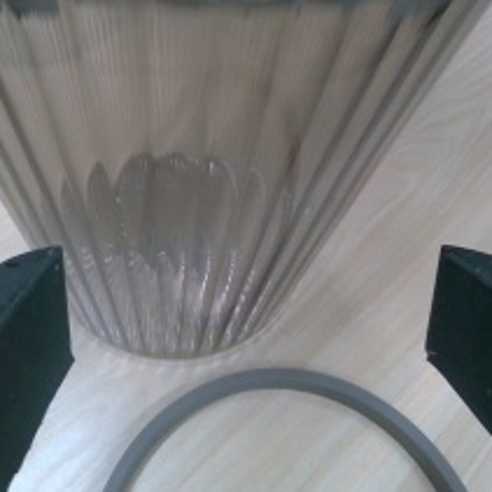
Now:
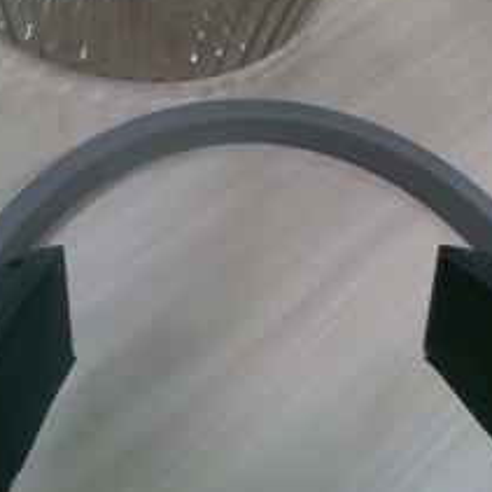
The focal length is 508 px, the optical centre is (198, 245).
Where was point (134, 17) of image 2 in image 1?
[179, 340]
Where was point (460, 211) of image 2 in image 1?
[392, 426]
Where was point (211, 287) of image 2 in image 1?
out of view
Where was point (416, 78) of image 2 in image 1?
[364, 322]
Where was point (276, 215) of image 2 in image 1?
[273, 440]
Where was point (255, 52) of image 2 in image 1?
[253, 332]
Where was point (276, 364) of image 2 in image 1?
out of view
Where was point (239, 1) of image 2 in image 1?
[237, 326]
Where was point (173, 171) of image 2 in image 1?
[209, 416]
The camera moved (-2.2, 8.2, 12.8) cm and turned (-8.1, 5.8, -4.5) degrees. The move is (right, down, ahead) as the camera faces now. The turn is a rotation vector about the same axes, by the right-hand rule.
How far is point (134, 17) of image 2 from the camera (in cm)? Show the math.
Match in image 1: (179, 340)
Lens distortion: small
Without the rotation = (179, 340) rotated by (8.1, -5.8, 4.5) degrees = (123, 264)
Disparity in y = 264 - 17 = 247 px
Pixels from centre = 264 - 245 = 19 px
Depth = (focal length · move down - pixels from centre · move ahead) / disparity = (508 · 8.2 - 19 · 12.8) / 247 = (4165.6 - 243.2) / 247 = 3922.4 / 247 = 15.9 cm
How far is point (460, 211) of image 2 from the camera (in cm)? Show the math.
Match in image 1: (392, 426)
Lens distortion: small
Without the rotation = (392, 426) rotated by (8.1, -5.8, 4.5) degrees = (318, 356)
Disparity in y = 356 - 211 = 145 px
Pixels from centre = 356 - 245 = 111 px
Depth = (focal length · move down - pixels from centre · move ahead) / disparity = (508 · 8.2 - 111 · 12.8) / 145 = (4165.6 - 1420.8) / 145 = 2744.8 / 145 = 18.9 cm
